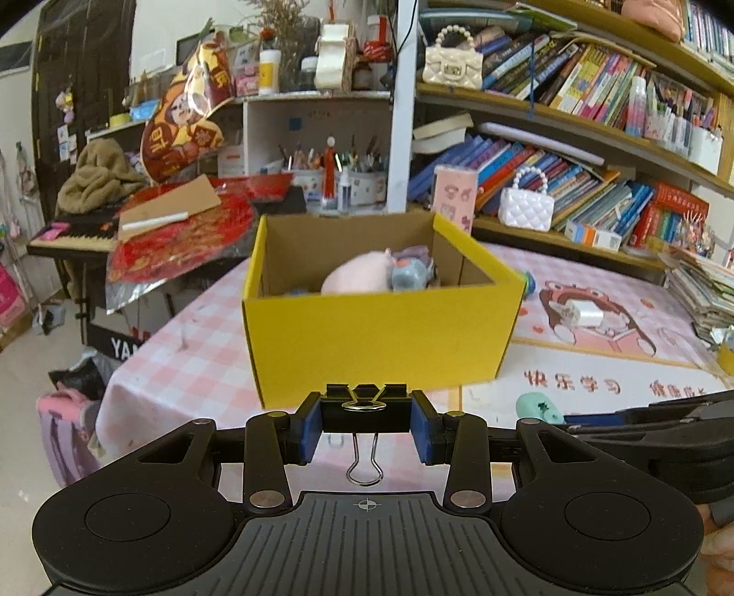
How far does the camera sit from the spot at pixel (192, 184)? 0.741 meters.
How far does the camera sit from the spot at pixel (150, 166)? 0.713 meters.
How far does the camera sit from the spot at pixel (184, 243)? 0.575 meters.
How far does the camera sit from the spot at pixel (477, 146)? 0.689 meters.
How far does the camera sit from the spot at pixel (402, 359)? 0.291 meters.
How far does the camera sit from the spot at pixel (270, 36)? 0.714 meters.
